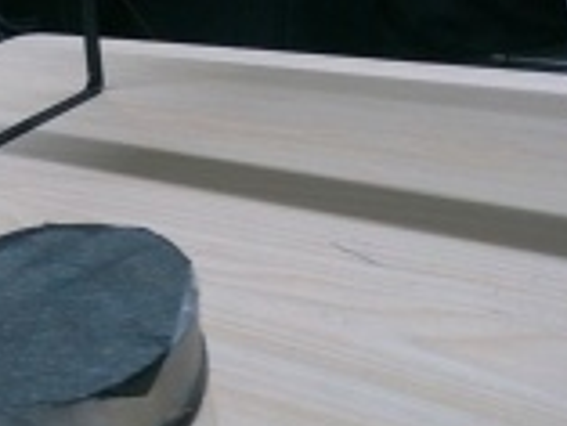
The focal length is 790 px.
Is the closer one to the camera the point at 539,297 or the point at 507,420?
the point at 507,420

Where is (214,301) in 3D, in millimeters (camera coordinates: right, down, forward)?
(-30, 38, 331)

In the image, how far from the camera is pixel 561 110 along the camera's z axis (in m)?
0.533

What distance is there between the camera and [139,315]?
133 mm

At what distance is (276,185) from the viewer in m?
0.435

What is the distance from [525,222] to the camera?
0.394m

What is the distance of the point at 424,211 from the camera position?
0.406 metres

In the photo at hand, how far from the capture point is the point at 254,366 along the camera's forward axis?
0.291m

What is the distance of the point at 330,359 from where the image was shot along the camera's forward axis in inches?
11.67

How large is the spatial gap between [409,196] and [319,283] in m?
0.099

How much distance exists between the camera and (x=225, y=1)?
1.861m

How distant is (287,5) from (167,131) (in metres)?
1.379

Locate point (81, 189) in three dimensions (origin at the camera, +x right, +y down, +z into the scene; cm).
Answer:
(-11.5, -1.3, 43.4)

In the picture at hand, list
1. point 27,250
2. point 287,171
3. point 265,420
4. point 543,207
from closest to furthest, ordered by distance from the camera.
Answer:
point 27,250
point 265,420
point 543,207
point 287,171

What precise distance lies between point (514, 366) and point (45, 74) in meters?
0.478

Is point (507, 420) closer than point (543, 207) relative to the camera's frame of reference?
Yes

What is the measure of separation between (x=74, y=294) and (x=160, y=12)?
1.861 meters

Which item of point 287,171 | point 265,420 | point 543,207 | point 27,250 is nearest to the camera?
point 27,250

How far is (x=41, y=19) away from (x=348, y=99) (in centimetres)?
139.1

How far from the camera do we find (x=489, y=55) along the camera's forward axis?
7.841ft

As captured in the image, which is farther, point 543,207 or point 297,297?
point 543,207

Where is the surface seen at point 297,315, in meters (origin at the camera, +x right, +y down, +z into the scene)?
(0.005, 0.042, 0.321)

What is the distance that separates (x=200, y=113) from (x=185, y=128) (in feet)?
0.089
